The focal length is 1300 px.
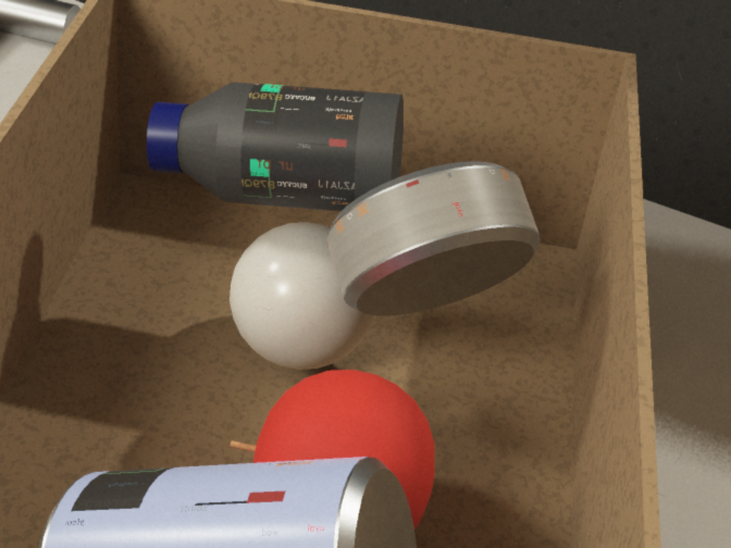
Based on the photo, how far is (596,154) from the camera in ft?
2.154

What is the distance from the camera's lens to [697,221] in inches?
28.84

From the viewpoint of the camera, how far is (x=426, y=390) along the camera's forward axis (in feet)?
1.954

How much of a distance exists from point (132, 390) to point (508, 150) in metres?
0.228

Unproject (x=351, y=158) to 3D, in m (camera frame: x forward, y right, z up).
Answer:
(0.529, -0.006, 0.047)

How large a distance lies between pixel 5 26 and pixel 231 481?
477 millimetres

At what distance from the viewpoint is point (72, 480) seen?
532 millimetres

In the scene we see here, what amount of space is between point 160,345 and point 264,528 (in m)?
0.218

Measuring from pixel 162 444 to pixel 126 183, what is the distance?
0.637 feet

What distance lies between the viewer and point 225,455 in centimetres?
55.2

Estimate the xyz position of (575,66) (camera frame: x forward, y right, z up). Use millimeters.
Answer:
(628, 102, 101)

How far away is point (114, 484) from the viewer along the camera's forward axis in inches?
17.06

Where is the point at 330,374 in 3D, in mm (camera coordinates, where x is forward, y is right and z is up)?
(495, -13, -38)

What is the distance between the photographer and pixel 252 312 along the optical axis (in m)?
0.563

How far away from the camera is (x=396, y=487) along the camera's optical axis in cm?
43.4

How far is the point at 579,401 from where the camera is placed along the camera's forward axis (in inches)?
22.82

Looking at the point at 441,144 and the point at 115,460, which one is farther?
the point at 441,144

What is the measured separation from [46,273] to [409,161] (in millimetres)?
195

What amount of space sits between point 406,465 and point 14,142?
0.679 feet
